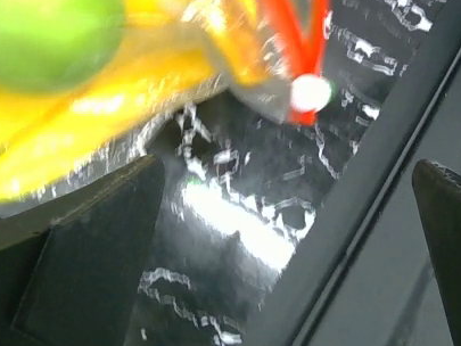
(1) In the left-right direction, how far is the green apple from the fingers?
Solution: Left: 4.0 inches.
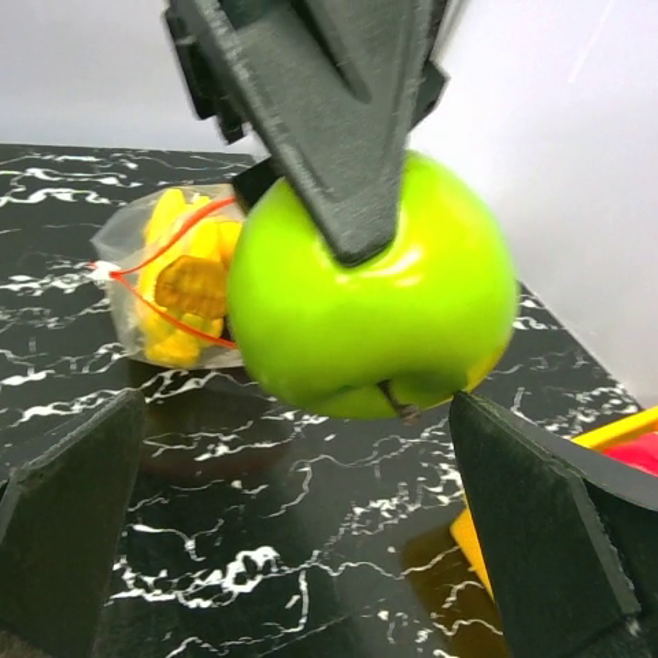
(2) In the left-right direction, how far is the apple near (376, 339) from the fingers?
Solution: Right: 0.7 inches.
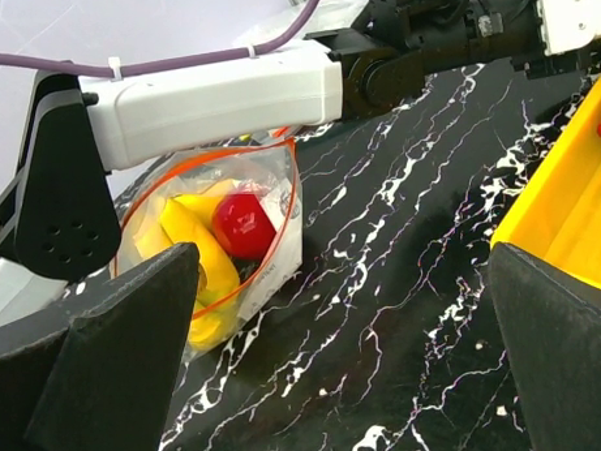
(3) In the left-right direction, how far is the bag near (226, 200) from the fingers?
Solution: Left: 4.6 inches.
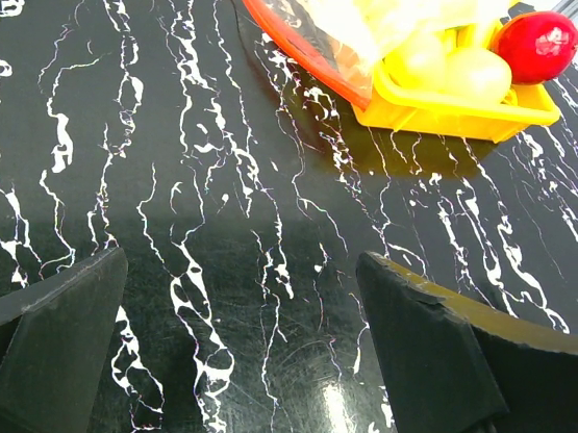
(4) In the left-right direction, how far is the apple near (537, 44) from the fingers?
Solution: Right: 11.8 inches.
